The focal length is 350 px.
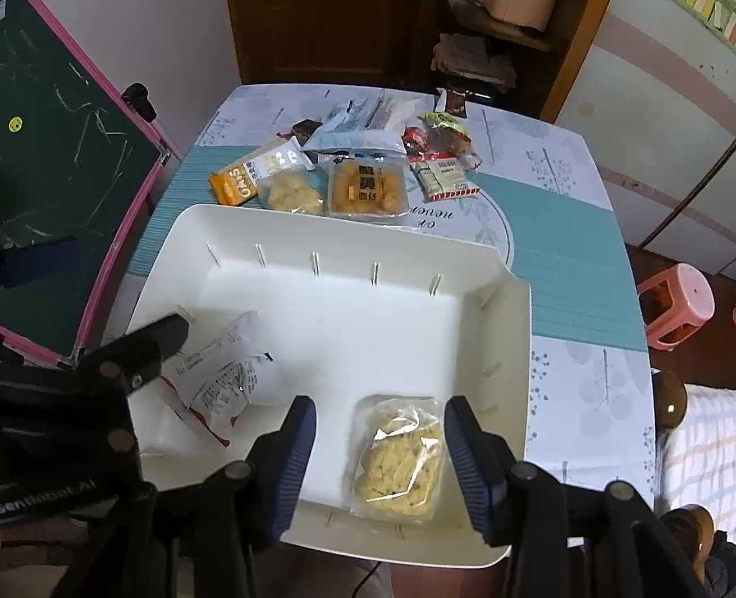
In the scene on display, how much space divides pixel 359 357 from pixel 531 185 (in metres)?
0.340

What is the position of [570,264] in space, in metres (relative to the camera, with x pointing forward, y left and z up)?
(0.370, -0.249, 0.045)

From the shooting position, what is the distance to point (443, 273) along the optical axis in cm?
30.9

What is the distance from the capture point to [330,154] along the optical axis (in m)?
0.393

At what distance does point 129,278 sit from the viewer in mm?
342

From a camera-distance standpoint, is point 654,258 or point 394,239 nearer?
point 394,239

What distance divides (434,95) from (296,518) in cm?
62.7

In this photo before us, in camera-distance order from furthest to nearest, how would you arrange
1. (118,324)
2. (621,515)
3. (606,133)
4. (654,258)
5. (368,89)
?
(654,258)
(606,133)
(368,89)
(118,324)
(621,515)

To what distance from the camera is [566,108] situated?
2.545 feet

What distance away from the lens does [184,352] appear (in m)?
0.302

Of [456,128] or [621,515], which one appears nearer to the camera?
[621,515]

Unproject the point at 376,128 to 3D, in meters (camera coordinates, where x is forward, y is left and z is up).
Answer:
(0.373, -0.009, 0.202)

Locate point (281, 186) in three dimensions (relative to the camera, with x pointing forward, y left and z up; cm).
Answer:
(36.9, 9.9, 12.9)

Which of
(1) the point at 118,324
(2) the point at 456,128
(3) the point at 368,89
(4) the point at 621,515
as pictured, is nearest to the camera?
(4) the point at 621,515

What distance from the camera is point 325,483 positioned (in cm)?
26.0

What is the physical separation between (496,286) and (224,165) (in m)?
0.380

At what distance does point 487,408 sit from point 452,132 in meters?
0.337

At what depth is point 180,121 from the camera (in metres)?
1.045

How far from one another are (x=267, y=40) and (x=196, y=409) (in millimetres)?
1650

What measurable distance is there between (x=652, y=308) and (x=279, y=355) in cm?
150.3

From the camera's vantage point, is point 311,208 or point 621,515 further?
point 311,208

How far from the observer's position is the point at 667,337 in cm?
97.1

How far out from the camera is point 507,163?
1.450ft
